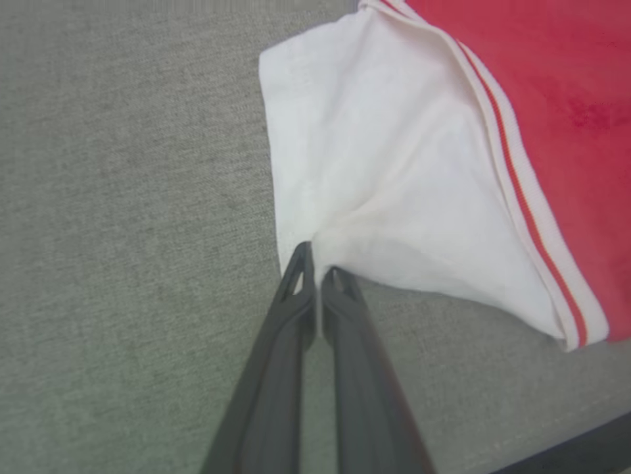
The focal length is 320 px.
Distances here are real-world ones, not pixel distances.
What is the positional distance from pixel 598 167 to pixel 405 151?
0.287 feet

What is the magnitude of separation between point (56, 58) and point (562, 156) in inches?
9.18

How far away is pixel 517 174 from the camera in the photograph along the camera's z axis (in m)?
0.128

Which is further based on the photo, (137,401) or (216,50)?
(216,50)

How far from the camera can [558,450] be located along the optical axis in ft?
0.365

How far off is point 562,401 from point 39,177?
0.222 meters

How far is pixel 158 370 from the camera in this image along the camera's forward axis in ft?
0.385

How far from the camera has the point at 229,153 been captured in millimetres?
132

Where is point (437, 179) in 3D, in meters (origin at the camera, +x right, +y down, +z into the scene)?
(0.048, -0.023, 0.125)

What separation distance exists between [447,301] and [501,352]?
0.027 meters

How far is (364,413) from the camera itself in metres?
0.058

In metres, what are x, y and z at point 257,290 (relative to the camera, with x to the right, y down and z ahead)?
(-0.021, 0.020, 0.121)

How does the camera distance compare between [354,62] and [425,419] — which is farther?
[354,62]

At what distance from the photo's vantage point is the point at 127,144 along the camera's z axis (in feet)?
0.441

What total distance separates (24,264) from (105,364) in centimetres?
5.1

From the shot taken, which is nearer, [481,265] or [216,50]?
[481,265]

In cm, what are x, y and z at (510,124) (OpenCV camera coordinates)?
(8.3, -4.8, 13.1)

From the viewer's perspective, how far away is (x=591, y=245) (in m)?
0.122

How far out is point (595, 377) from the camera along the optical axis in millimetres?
114

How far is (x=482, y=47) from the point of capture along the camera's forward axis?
140mm

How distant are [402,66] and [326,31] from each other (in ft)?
0.127
